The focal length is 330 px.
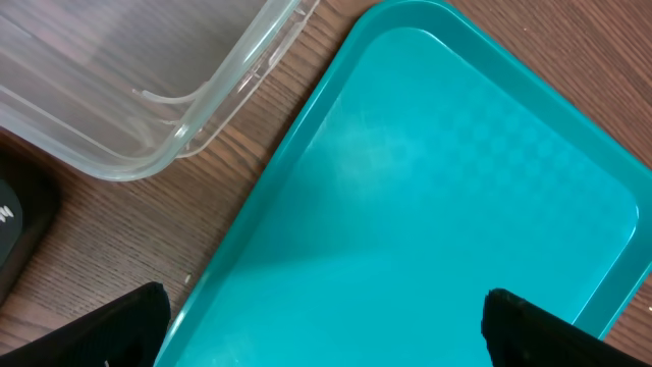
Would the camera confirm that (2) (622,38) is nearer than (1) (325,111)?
No

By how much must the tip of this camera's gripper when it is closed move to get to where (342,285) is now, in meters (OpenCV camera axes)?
(0.012, 0.038, 0.140)

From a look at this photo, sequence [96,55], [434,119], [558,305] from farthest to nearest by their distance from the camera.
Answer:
[558,305]
[434,119]
[96,55]

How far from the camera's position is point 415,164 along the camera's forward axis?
0.230 m

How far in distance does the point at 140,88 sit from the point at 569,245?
0.330m

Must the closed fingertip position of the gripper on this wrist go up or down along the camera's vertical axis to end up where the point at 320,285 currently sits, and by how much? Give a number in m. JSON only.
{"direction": "down", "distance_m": 0.037}

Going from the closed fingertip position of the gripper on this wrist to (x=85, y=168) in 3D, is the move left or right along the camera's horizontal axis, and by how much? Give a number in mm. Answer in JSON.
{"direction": "left", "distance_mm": 74}

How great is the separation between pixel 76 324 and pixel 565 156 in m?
0.301

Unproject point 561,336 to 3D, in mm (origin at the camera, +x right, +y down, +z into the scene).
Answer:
(47, 31, 66)

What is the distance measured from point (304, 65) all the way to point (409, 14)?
73mm

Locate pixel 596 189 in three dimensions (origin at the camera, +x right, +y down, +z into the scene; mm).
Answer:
(214, 4, 260)

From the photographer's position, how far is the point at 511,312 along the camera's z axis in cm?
8.2

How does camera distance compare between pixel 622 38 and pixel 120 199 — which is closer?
pixel 120 199

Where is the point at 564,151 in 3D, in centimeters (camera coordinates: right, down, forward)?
(18.1, -2.5, 24.9)

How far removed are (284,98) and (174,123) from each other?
2.69 inches

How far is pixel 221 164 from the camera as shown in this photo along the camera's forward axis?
209 mm

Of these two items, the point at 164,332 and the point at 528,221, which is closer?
the point at 164,332

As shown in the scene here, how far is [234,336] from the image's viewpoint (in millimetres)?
227

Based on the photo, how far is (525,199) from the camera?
0.821 ft

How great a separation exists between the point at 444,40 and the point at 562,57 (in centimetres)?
9.7

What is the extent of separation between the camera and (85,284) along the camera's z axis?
0.206 metres

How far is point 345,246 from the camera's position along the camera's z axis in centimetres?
23.1

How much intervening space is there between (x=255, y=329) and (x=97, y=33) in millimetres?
207

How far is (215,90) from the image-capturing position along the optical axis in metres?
0.106

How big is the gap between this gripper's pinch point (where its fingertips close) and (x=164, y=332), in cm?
4.7

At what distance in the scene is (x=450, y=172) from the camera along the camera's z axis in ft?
0.774

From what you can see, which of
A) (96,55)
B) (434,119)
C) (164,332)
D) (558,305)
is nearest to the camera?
(164,332)
